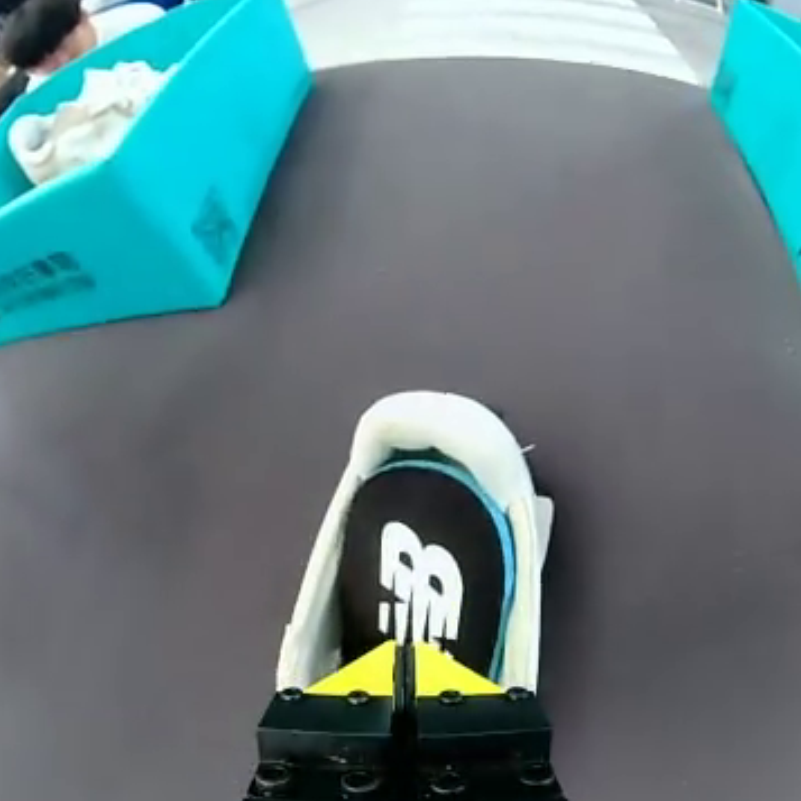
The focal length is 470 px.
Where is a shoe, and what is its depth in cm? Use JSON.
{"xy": [431, 537], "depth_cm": 13.8}
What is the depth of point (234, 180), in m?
0.267
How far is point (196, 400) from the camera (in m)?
0.273
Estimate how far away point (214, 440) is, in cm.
26.4
